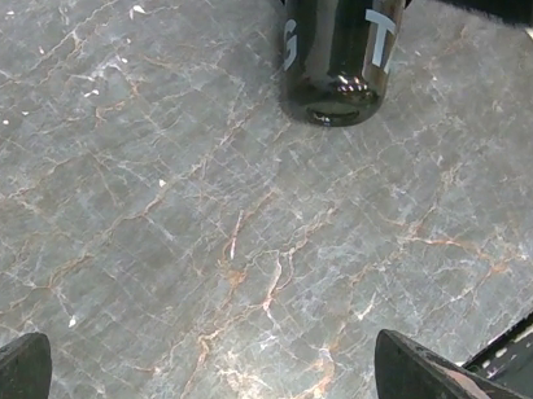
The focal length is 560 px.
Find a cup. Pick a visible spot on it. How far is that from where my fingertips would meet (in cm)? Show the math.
Where the fingertips would meet: at (210, 343), depth: about 14.9 cm
Cup: at (344, 18), depth: about 34.0 cm
Ahead = object depth - fingertip depth = 34.0 - 14.9 = 19.1 cm
Right of the fingertips: about 7.9 cm
Down from the fingertips: about -17.4 cm
Distance = sqrt(ahead^2 + right^2 + down^2) = sqrt(19.1^2 + 7.9^2 + (-17.4)^2) = 27.0 cm
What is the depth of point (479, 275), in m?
0.417
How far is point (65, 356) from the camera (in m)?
0.330
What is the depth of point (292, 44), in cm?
36.8
